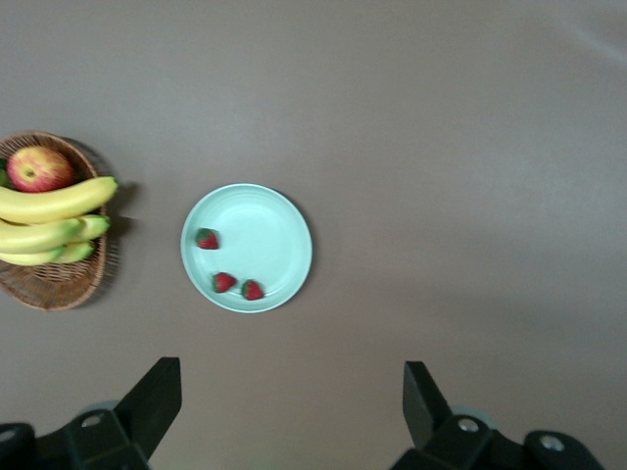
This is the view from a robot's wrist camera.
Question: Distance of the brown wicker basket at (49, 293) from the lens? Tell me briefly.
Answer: About 61.6 cm.

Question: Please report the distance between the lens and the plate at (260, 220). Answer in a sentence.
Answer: Its depth is about 58.4 cm.

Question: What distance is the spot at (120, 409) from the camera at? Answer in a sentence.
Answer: The spot at (120, 409) sits about 11.5 cm away.

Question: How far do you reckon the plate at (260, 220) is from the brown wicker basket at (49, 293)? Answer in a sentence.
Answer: My estimate is 37.1 cm.

